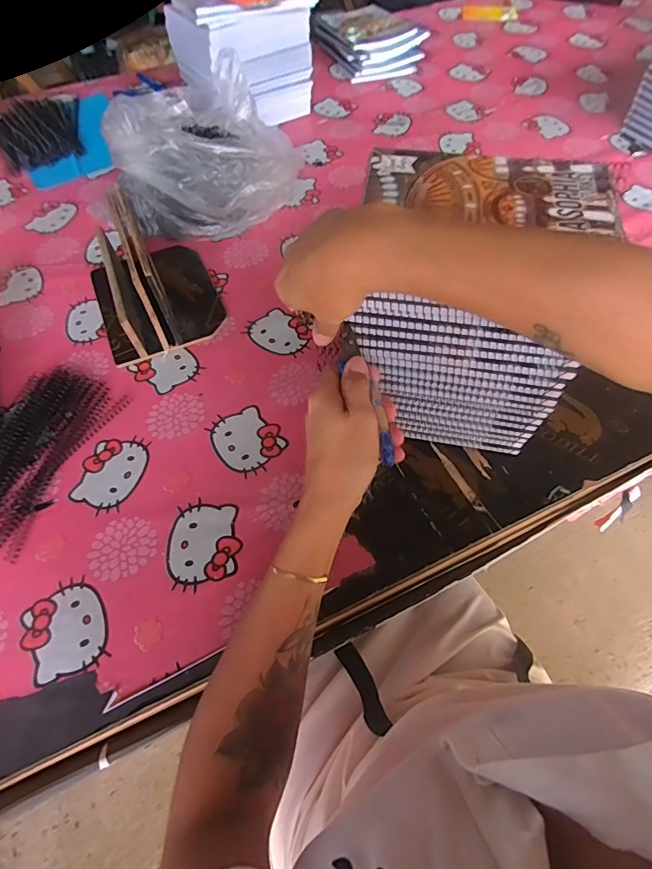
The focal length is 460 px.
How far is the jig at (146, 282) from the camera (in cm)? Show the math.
Endpoints: (114, 186), (168, 352)
Real size ≈ 22.3 cm
Size in pixels = sqrt((168 - 114)^2 + (352 - 186)^2) = 175 px
Depth = focal length * real size / size in pixels = 460 * 22.3 / 175 = 58.6 cm
